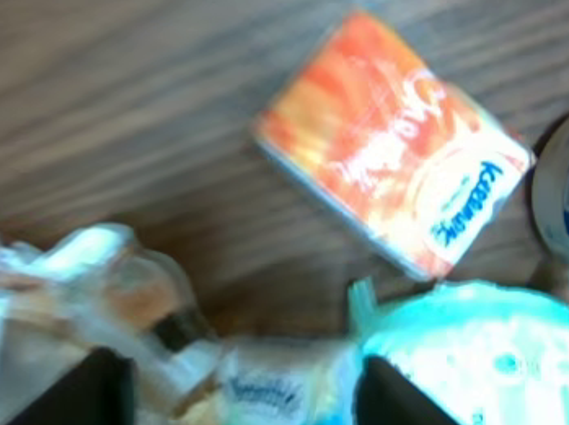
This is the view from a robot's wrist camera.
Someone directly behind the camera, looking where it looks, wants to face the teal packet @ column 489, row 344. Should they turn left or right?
Right

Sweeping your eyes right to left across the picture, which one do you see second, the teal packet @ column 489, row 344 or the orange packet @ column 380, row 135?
The orange packet

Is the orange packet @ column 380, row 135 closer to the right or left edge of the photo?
Right

